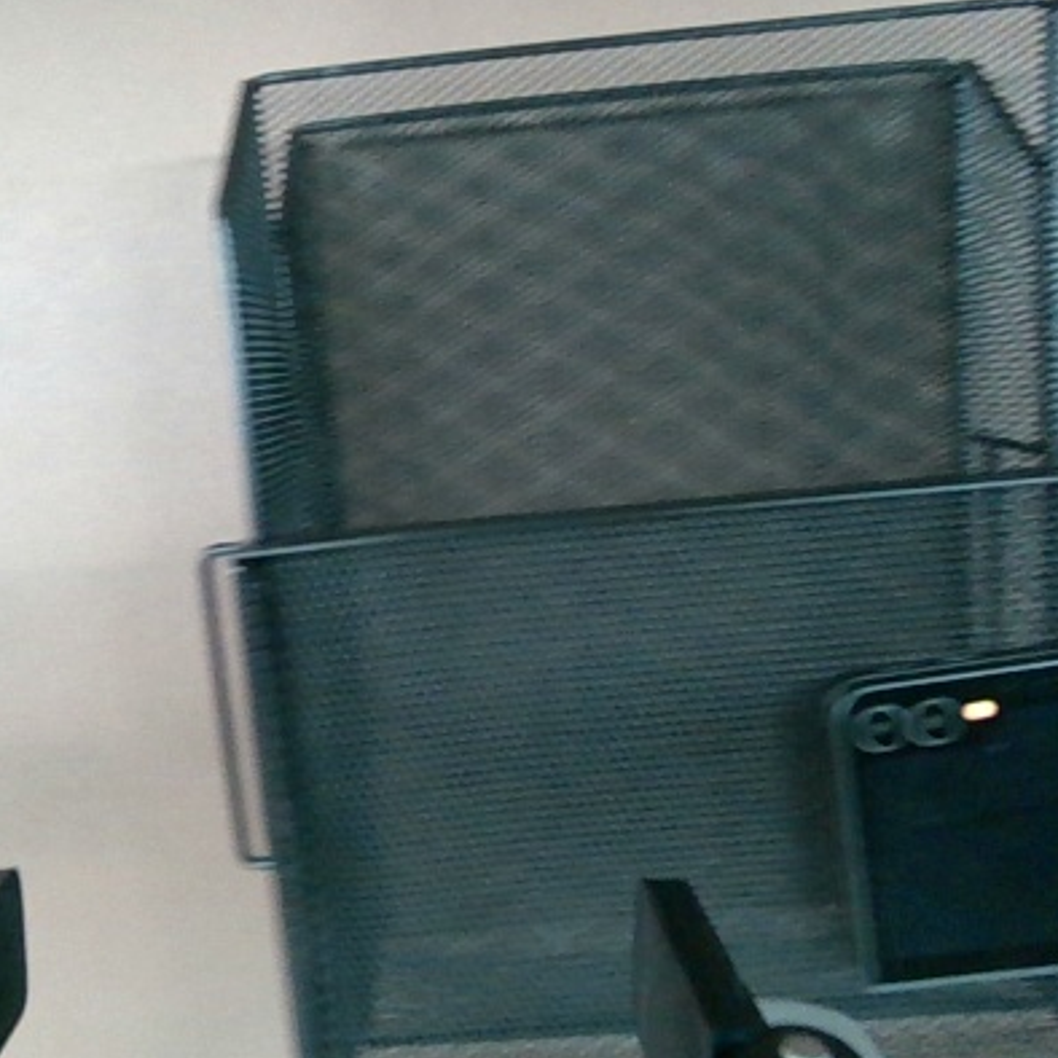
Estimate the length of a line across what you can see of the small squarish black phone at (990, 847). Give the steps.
Actual span ≈ 8.2 cm
Endpoints: (970, 664), (1005, 971)
Apparent span = √((1005 - 970)² + (971 - 664)²) = 309 px
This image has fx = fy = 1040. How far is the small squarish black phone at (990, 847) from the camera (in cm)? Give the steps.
Depth = focal length × actual span / apparent span = 1040 × 8.2 / 309 = 27.6 cm
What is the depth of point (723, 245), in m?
0.381
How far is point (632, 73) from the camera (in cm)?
36.6
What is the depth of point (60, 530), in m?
0.408
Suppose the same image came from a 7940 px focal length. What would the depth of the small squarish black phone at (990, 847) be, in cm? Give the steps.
Depth = focal length × actual span / apparent span = 7940 × 8.2 / 309 = 210.7 cm
